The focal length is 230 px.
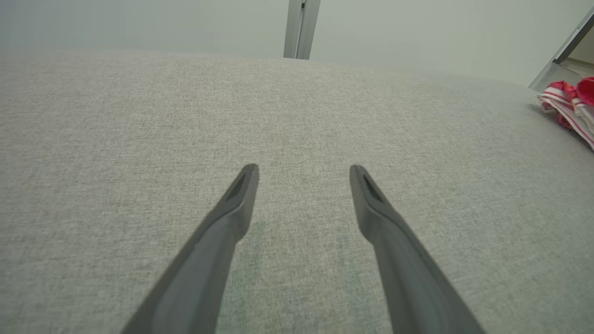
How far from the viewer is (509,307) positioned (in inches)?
4.67

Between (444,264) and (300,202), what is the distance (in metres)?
0.09

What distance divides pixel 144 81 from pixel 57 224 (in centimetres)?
15.3

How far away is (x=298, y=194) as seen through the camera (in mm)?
146

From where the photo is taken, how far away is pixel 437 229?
0.14m

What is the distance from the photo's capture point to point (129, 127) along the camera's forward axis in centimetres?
16.4

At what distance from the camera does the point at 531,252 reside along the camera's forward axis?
0.474ft

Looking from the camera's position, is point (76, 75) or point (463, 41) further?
point (463, 41)

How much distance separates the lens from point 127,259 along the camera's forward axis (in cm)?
10.4

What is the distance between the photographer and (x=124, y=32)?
500mm

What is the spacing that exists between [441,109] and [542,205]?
0.447 feet

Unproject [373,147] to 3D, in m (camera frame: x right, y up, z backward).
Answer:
(0.064, 0.009, -0.191)

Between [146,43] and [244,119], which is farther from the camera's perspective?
[146,43]

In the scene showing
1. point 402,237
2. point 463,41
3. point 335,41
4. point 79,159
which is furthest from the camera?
point 463,41

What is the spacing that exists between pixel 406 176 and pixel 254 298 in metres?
0.14

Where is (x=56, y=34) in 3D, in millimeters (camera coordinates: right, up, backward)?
(-545, 279, -470)

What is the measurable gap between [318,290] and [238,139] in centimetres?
11.6

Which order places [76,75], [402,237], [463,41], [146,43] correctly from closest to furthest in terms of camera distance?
[402,237] < [76,75] < [146,43] < [463,41]

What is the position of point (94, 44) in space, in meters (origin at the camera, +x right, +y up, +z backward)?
(-0.473, 0.266, -0.500)

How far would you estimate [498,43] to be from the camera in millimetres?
726

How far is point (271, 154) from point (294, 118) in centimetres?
5.2

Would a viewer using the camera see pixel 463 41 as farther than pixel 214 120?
Yes

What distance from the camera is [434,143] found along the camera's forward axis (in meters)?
0.21
